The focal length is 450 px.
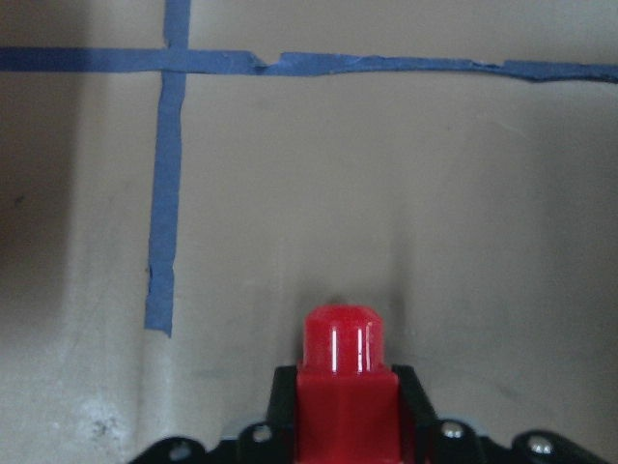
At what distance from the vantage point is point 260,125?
178 mm

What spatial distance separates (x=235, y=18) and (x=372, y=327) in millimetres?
133

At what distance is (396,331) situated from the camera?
0.563ft

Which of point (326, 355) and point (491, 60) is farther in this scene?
point (491, 60)

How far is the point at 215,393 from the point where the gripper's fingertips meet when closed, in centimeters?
4.8

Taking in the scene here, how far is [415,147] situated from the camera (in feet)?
0.585

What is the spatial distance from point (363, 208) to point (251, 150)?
5.0 cm

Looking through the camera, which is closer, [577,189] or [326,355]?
[326,355]

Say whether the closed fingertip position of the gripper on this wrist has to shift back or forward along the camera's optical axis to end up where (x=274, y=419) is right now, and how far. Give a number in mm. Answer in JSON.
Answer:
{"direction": "back", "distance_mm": 39}

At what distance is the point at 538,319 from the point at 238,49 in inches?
6.25

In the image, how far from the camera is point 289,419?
0.403 ft

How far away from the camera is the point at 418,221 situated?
0.176m

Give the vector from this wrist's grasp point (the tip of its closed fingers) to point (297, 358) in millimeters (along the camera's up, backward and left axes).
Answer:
(10, -10, 17)

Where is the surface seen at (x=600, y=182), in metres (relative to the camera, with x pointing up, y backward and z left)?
(0.020, -0.179, -0.116)

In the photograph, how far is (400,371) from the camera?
15.1 cm

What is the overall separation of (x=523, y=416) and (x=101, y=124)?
0.649ft

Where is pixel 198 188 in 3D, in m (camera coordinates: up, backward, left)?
(0.017, -0.175, 0.044)

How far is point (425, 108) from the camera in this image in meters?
0.180

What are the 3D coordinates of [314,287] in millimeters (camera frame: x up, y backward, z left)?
(-21, -172, -1)

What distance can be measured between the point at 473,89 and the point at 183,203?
0.124m

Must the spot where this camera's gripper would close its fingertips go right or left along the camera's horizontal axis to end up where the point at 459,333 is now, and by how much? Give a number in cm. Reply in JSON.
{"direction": "right", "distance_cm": 4.5}

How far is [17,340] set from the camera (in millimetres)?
168

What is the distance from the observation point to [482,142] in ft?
0.588

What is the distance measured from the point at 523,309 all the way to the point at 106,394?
0.161 m

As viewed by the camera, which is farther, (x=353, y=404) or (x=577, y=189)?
(x=577, y=189)
